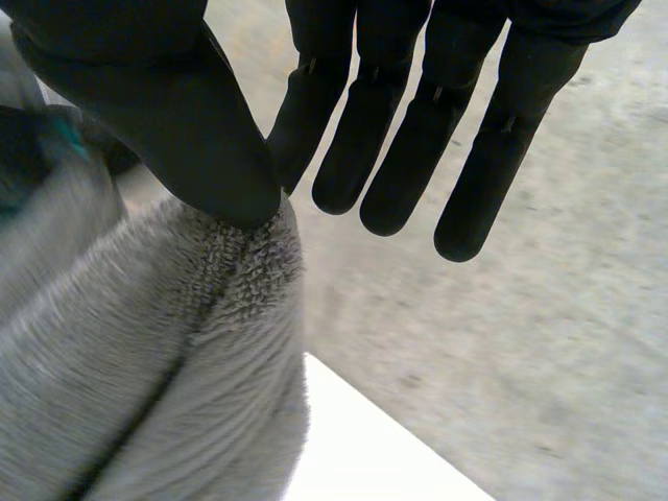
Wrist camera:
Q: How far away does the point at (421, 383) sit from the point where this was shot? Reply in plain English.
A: The depth is 65.3 cm.
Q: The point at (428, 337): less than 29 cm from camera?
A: No
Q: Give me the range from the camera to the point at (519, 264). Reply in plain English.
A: Around 59.8 cm.
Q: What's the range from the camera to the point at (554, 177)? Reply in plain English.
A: Around 57.9 cm.
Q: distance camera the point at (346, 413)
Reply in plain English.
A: 64.4 cm or so.
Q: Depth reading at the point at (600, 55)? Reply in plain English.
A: About 55.7 cm.
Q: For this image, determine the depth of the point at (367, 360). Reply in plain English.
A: It's 68.9 cm away.
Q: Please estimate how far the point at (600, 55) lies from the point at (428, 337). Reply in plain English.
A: 46.8 cm or so.
